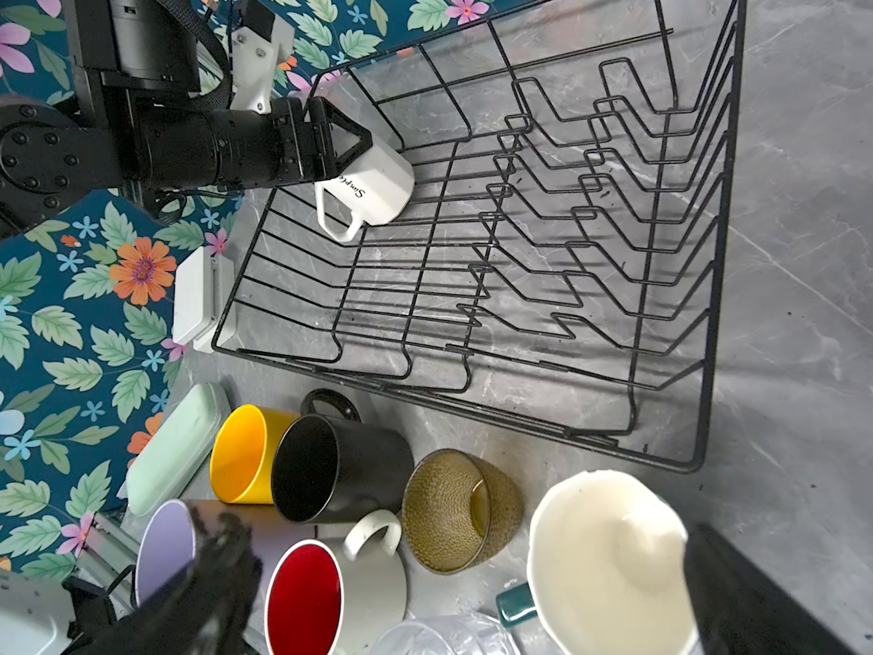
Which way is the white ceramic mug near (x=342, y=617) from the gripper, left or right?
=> Hmm, left.
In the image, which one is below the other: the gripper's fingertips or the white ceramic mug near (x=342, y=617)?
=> In the image, the white ceramic mug near (x=342, y=617) is below the gripper's fingertips.
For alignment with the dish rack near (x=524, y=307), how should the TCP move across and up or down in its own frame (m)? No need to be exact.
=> The in-plane displacement from the gripper axis to the dish rack near (x=524, y=307) amounts to 0.06 m to the right and 0.10 m down.
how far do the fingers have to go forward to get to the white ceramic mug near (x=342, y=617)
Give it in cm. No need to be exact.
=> 12 cm along the approach axis.
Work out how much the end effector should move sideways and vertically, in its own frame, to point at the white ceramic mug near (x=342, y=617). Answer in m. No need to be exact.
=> It's 0.08 m to the left and 0.24 m down in the gripper's frame.
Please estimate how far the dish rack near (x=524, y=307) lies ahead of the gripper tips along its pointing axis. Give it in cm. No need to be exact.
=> Approximately 30 cm.
